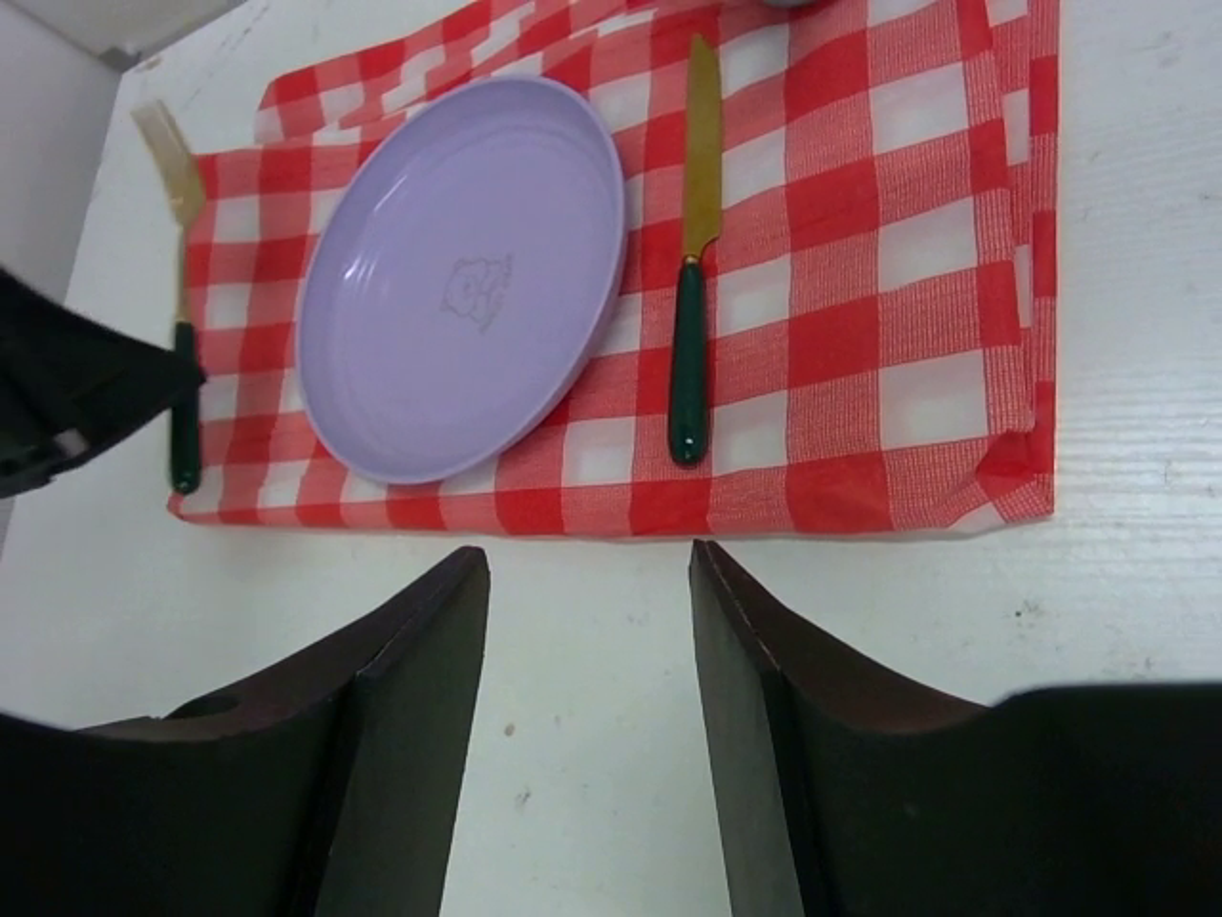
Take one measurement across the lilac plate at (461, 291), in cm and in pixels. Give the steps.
Physical size ≈ 19.5 cm
Edges: (365, 476), (561, 85)
Apparent size = √((561 − 365)² + (476 − 85)²) = 437 px
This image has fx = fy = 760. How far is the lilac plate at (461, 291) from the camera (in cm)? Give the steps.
Distance = focal length × physical size / apparent size = 760 × 19.5 / 437 = 33.9 cm
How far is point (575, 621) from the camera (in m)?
0.31
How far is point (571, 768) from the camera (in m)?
0.29
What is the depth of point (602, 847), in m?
0.28
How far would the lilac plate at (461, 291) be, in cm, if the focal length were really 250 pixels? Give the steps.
Distance = focal length × physical size / apparent size = 250 × 19.5 / 437 = 11.2 cm
